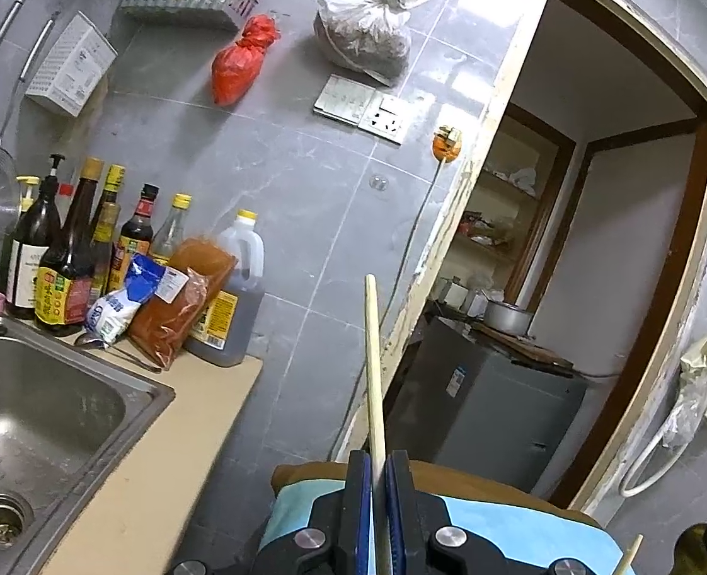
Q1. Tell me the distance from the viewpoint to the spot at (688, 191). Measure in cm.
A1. 83.5 centimetres.

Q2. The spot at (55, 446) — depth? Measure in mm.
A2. 411 millimetres.

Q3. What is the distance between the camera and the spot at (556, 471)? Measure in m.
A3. 1.159 metres.

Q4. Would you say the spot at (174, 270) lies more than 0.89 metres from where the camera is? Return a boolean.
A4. False

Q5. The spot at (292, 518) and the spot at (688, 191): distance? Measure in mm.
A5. 1315 millimetres.

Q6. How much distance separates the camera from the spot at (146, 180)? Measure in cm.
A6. 65.3 centimetres.

